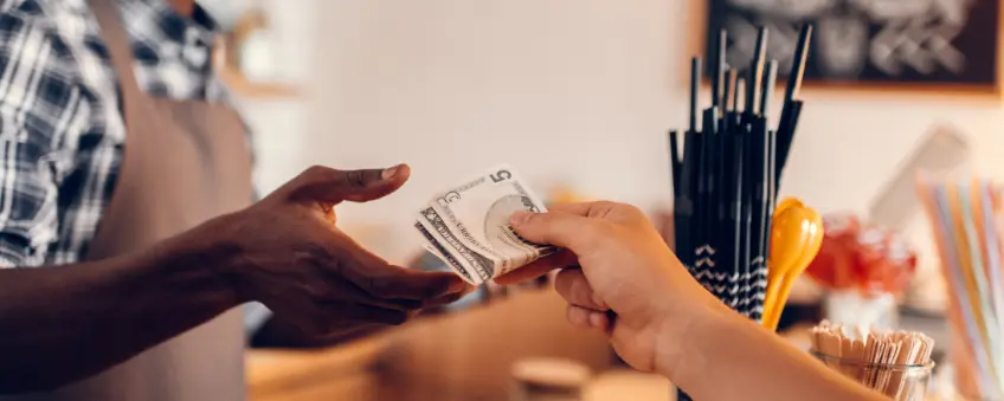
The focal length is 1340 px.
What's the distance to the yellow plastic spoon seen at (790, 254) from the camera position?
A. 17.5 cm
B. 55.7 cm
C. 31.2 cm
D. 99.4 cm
D
